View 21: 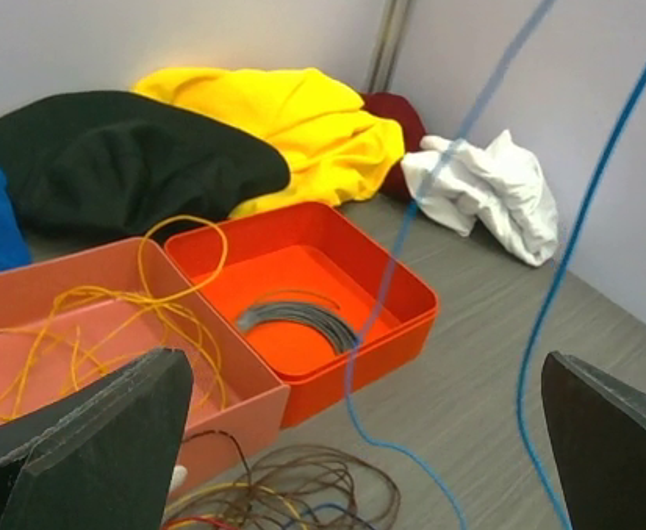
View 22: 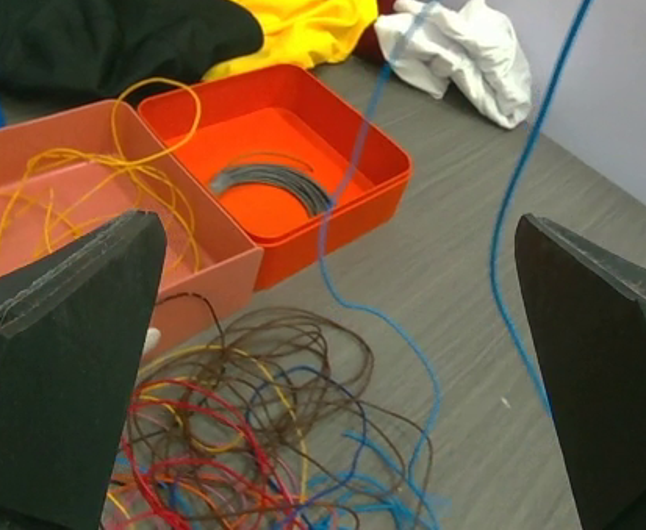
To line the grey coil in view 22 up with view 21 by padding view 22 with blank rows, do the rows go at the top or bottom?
top
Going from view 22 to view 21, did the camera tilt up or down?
up
